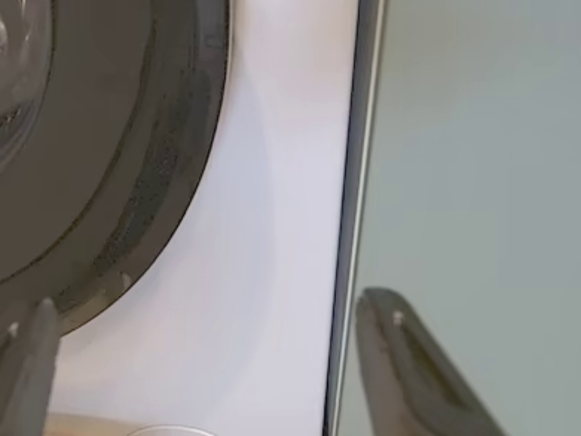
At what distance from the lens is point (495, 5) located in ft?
1.23

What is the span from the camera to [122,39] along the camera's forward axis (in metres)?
0.36

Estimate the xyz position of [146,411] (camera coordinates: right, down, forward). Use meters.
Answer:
(-0.111, 0.148, 0.546)

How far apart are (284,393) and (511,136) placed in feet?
0.79

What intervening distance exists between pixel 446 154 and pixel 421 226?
5.0cm

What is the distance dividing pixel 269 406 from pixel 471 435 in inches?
18.82

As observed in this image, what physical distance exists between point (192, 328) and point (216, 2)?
0.807 ft

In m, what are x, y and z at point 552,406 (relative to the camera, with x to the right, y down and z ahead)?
(0.180, 0.133, 0.531)

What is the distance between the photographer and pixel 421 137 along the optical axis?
41.6 cm

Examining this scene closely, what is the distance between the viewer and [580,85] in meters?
0.40

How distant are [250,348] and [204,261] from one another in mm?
80

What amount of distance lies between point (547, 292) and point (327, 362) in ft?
0.49

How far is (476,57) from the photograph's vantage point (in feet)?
1.28

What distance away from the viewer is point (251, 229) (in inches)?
17.77

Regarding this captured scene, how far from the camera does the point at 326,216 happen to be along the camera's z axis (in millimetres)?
445

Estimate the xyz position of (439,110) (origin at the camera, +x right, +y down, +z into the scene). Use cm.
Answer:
(7.9, -5.7, 40.8)

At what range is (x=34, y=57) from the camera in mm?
388

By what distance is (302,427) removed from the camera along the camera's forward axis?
551 millimetres
